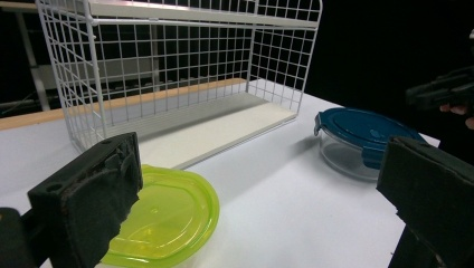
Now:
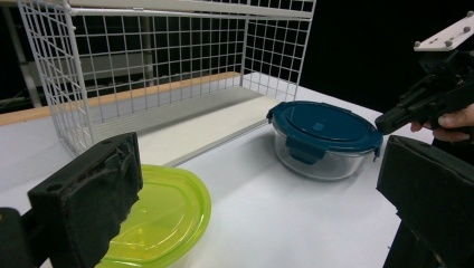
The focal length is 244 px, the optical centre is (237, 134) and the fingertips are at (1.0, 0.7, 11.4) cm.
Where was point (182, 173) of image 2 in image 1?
[191, 176]
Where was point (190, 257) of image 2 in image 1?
[197, 258]
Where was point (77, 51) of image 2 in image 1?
[96, 58]
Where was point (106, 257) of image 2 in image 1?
[117, 254]
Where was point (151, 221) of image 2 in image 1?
[160, 222]
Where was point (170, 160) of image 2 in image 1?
[179, 163]
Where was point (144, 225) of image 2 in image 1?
[154, 225]
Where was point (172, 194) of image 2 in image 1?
[181, 196]
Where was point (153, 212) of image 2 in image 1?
[163, 213]
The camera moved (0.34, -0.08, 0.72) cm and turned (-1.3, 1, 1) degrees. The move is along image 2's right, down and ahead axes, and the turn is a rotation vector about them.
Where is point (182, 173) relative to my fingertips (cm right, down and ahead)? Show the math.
In image 1: (191, 176)
Lens distortion: small
With the camera's turn undone = (191, 176) rotated by (1.3, -1, -1) degrees = (187, 171)
Parallax in x = 187 - 182 = 5 px, too small to triangulate
Estimated depth ~ 22.8 cm
Right of the camera = (x - centre x) * depth / focal length = (182 - 237) * 22.8 / 244 = -5.1 cm
Down from the camera = (y - centre y) * depth / focal length = (173 - 134) * 22.8 / 244 = 3.6 cm
From the fingertips = (right, down, depth) - fingertips = (-5.1, 3.6, 22.8) - (1.0, 0.7, 11.4) = (-6.1, 2.9, 11.4) cm
If I closed now, would that point be between the fingertips? no
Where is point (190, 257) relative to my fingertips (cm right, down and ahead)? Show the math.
In image 1: (197, 258)
Lens distortion: small
With the camera's turn undone = (197, 258) rotated by (1.3, -1, -1) degrees = (195, 252)
Parallax in x = 195 - 190 = 5 px, too small to triangulate
Estimated depth ~ 22.0 cm
Right of the camera = (x - centre x) * depth / focal length = (190 - 237) * 22.0 / 244 = -4.2 cm
Down from the camera = (y - centre y) * depth / focal length = (257 - 134) * 22.0 / 244 = 11.1 cm
From the fingertips = (right, down, depth) - fingertips = (-4.2, 11.1, 22.0) - (1.0, 0.7, 11.4) = (-5.2, 10.4, 10.6) cm
If I closed now, would that point be between the fingertips? no
